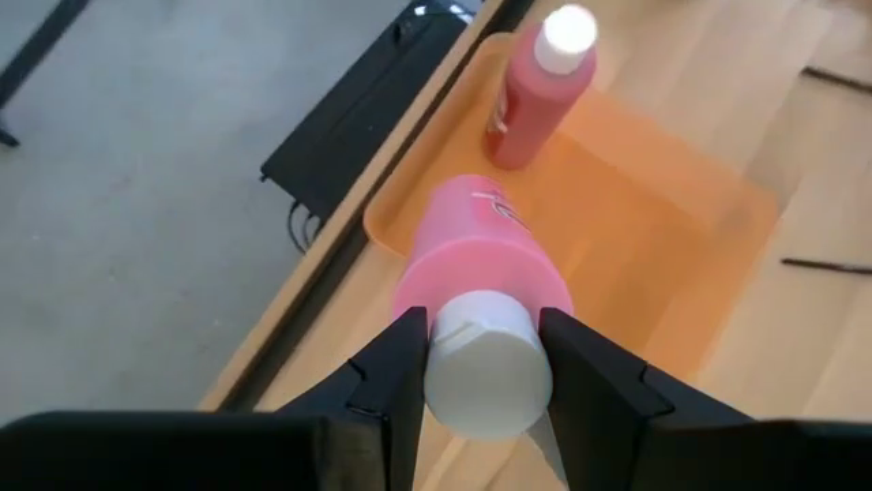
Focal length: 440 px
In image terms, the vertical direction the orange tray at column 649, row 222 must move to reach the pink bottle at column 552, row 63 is up.
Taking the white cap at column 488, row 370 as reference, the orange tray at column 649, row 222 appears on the right side in the photo.
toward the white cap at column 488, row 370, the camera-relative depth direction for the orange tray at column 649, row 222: closer
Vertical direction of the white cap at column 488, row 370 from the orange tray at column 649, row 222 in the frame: down
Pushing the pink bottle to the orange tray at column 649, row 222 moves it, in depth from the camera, farther
